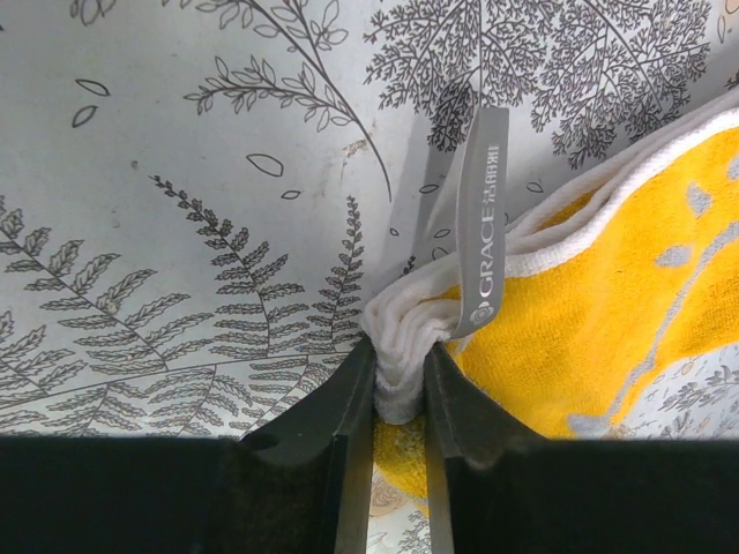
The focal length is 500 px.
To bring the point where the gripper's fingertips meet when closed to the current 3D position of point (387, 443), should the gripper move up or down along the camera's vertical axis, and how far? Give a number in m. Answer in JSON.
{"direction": "down", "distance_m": 0.025}

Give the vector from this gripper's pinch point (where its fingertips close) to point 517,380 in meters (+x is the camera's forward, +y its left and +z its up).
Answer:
(0.013, -0.040, -0.014)

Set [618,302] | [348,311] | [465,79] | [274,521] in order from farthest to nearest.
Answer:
1. [618,302]
2. [348,311]
3. [465,79]
4. [274,521]

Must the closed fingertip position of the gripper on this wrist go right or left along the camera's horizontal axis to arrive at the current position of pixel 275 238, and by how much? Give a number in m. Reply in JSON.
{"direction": "left", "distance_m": 0.031}

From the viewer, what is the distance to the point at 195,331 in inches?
4.87

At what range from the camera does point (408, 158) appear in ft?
0.407

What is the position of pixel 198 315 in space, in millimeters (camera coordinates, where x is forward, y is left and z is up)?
(122, 41, -9)

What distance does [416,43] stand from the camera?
0.110m

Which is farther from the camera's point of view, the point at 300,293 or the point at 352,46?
the point at 300,293

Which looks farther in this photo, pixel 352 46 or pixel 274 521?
pixel 352 46

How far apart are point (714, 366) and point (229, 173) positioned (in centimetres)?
31.1

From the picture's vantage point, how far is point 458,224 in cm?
12.8

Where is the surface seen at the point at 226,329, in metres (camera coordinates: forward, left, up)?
(0.127, 0.035, -0.013)

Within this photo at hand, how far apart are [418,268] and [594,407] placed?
10.9 centimetres

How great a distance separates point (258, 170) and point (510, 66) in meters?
0.068

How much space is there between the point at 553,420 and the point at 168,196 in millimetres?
157

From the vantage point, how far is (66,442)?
0.036 metres

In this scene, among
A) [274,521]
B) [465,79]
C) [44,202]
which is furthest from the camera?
[465,79]

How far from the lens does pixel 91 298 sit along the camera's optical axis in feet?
0.358

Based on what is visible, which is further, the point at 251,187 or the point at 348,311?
the point at 348,311

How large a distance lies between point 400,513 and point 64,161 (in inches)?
7.10

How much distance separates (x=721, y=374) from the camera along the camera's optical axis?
30.1 centimetres

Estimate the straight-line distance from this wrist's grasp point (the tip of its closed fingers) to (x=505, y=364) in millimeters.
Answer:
36

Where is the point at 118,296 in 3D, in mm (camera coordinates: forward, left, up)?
(111, 54, -4)

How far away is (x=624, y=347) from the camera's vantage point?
0.187 metres

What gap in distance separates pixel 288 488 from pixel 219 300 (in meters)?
0.082

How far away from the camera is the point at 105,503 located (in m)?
0.033
